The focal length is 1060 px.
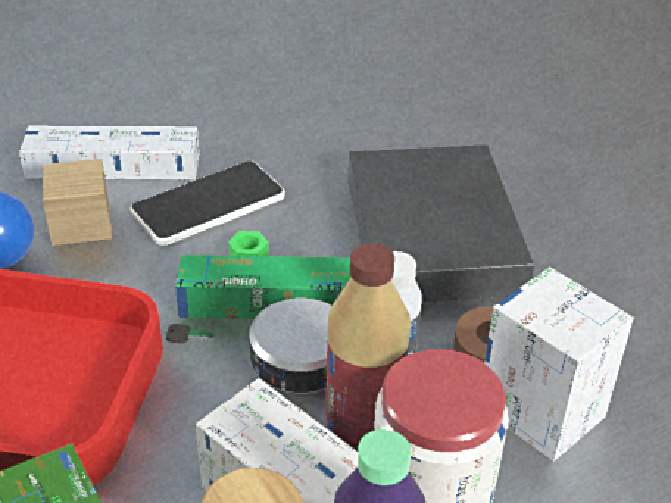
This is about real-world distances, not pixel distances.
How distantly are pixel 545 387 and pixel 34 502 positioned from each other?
370 mm

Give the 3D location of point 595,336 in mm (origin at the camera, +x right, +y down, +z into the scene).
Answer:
(186, 61, 765)

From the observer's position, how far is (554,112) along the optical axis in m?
1.19

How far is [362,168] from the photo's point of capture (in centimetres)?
104.3

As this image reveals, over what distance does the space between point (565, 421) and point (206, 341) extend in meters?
0.31

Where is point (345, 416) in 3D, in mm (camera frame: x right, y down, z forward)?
(7, 121, 778)

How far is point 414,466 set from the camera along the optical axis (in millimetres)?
687

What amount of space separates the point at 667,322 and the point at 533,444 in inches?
7.78

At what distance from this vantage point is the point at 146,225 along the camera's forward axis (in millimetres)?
1016

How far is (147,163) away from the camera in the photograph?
107.2 cm

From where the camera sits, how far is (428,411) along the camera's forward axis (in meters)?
0.69

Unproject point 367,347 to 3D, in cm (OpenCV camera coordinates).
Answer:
(2.2, 6.6, 72.5)

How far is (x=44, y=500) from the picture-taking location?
27.18 inches

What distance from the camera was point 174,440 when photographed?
826 millimetres

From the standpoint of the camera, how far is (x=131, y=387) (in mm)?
819
